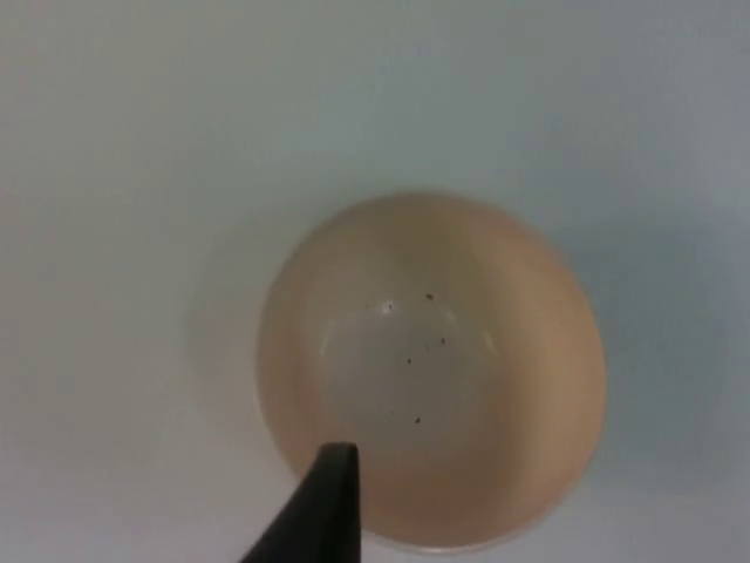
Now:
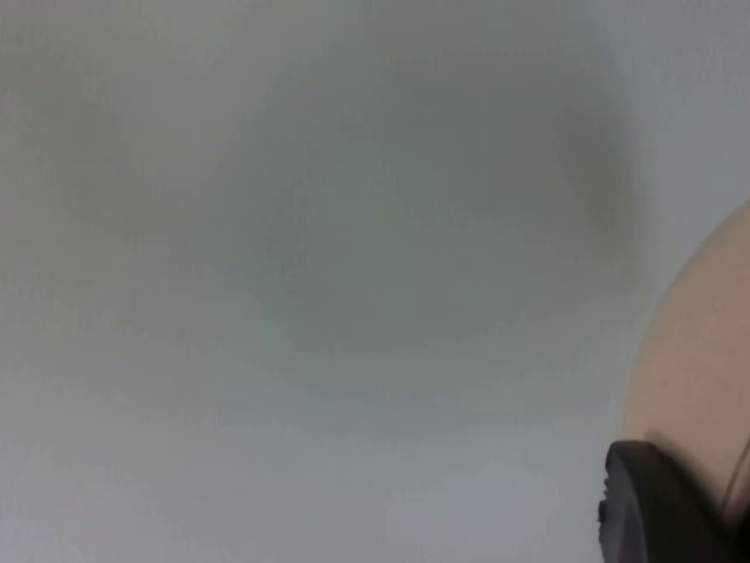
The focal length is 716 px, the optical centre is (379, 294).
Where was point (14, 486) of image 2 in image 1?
[261, 506]
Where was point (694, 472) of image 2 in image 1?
on the gripper
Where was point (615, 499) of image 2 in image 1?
on the gripper
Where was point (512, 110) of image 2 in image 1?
[614, 284]
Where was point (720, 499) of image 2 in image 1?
on the gripper
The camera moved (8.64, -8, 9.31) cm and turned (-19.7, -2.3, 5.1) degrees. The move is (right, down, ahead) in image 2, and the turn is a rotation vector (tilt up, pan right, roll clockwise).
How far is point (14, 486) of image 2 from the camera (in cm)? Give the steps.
Match in image 1: (261, 506)
Lens distortion: small
With the camera's turn undone = (261, 506) rotated by (19.7, 2.3, -5.1) degrees = (303, 262)
Disparity in x = 303 - 14 = 289 px
Pixels from centre = 303 - 379 = -76 px
Depth = (focal length * move right - pixels from centre * move ahead) / disparity = (716 * 8.64 - (-76) * 9.31) / 289 = (6186.24 - (-707.56)) / 289 = 6893.8 / 289 = 23.9 cm
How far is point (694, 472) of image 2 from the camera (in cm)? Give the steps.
Match in image 1: it moves with the camera, so can't triangulate
Depth by eye: about 10.3 cm
